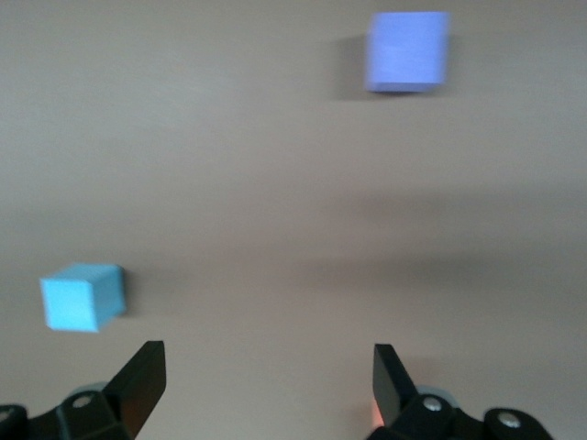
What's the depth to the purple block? It's 32.3 cm away.
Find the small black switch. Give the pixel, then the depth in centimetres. I don't see a small black switch.
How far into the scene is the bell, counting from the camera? I don't see the bell anywhere in the frame.
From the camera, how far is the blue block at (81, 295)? About 40.9 cm.
